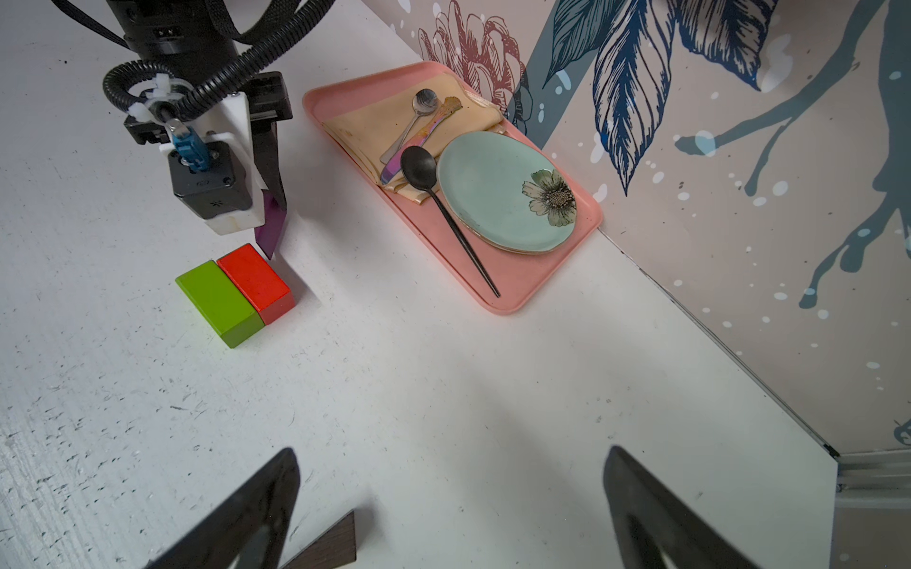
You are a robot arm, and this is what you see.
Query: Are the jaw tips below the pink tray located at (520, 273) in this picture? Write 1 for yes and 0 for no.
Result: 1
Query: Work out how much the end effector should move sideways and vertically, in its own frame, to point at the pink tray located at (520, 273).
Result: 7.7 cm right, then 7.7 cm down
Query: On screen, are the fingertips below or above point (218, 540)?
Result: above
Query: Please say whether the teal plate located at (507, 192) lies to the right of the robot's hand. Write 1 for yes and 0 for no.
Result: 1
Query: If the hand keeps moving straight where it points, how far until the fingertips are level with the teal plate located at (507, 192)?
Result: 38.1 cm
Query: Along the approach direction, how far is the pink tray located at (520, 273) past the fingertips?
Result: 28.7 cm
